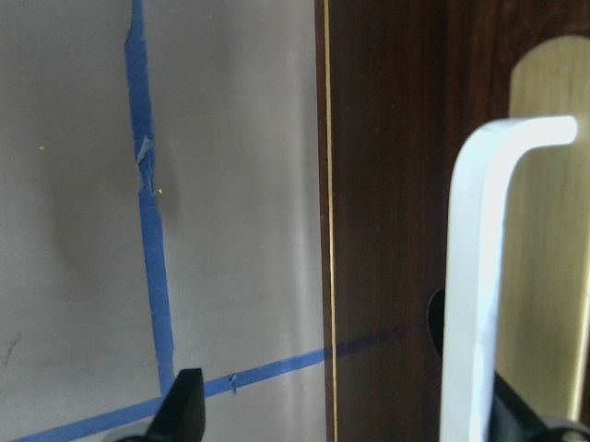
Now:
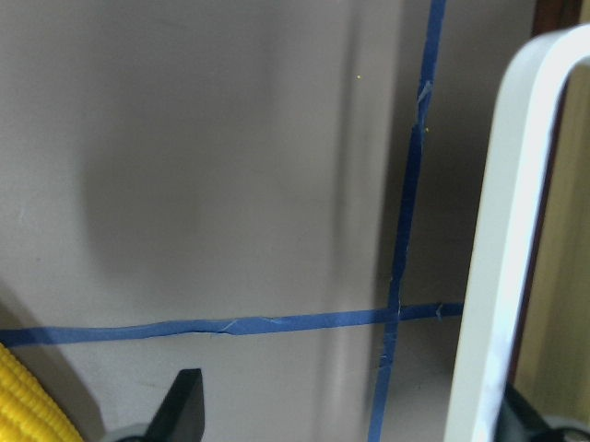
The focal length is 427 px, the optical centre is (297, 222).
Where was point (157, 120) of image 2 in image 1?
out of view
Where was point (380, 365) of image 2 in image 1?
out of view
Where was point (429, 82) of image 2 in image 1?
[147, 137]
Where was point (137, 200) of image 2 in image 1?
out of view
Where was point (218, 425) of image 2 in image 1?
out of view
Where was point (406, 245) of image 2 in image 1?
[167, 323]
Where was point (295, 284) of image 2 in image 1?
[20, 400]
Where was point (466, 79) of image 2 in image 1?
[200, 126]
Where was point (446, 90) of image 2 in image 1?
[175, 143]
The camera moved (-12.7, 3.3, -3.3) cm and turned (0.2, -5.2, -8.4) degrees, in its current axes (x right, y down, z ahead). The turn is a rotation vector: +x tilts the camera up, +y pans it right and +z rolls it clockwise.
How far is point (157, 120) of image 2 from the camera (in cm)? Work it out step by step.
Same point in image 1: out of view, so can't triangulate
Depth ≈ 20.9 cm
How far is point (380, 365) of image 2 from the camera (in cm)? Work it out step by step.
Same point in image 1: out of view, so can't triangulate
Depth ≈ 28.9 cm
